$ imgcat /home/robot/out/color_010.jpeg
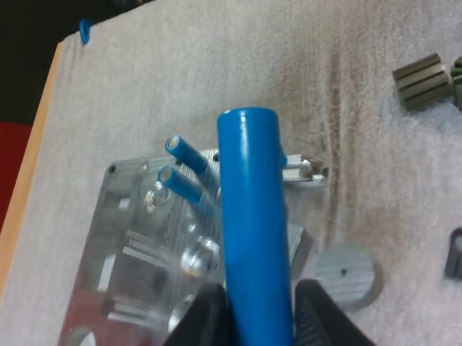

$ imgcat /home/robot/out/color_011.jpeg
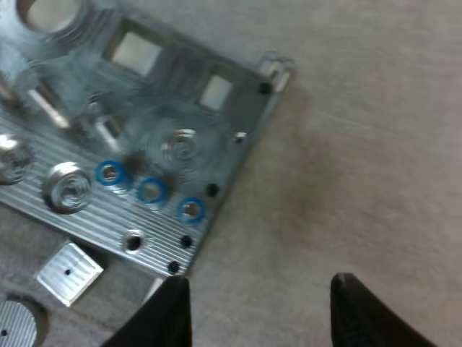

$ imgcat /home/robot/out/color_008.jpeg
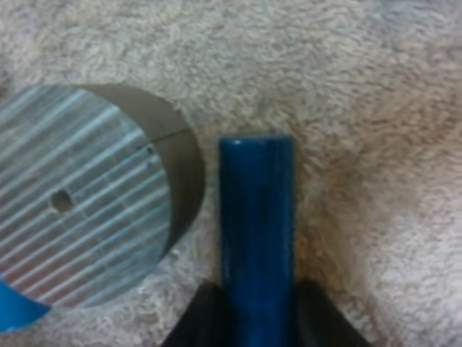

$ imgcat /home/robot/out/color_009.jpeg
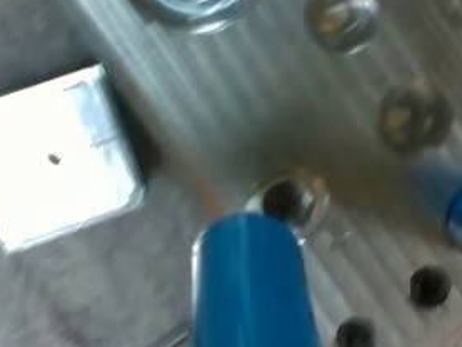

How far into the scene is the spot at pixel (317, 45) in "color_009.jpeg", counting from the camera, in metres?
Depth: 0.240 meters.
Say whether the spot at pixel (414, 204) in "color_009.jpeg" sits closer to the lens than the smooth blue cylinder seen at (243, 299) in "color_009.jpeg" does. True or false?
False.
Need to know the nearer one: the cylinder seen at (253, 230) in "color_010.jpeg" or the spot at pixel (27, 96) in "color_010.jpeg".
I'd say the cylinder seen at (253, 230) in "color_010.jpeg".
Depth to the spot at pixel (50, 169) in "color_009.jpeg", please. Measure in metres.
Roughly 0.269 meters from the viewpoint.
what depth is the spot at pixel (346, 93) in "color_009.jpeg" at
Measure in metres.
About 0.243 meters.
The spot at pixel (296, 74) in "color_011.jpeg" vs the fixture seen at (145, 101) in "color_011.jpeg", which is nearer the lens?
the fixture seen at (145, 101) in "color_011.jpeg"
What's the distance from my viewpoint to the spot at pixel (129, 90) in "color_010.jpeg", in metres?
Close to 0.638 meters.
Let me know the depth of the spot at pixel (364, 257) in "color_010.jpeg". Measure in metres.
0.355 meters from the camera.
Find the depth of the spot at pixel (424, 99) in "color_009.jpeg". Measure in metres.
It's about 0.244 meters away.
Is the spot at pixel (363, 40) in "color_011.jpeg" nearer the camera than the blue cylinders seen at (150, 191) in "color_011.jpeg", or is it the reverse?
The nearer one is the blue cylinders seen at (150, 191) in "color_011.jpeg".
